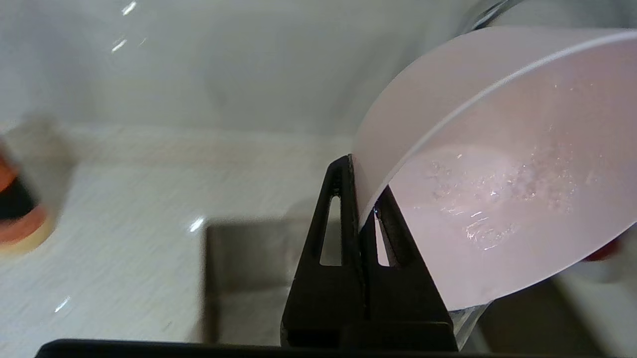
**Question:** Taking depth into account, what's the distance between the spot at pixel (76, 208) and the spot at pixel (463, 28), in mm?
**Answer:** approx 535 millimetres

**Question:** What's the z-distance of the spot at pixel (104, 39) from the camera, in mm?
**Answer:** The depth is 349 millimetres.

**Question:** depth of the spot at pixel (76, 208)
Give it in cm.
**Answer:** About 38.0 centimetres from the camera.

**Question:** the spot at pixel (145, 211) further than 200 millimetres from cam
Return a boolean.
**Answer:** true

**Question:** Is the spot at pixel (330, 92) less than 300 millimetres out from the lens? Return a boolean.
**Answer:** false

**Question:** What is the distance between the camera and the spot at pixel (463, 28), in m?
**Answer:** Estimated at 0.423 metres.

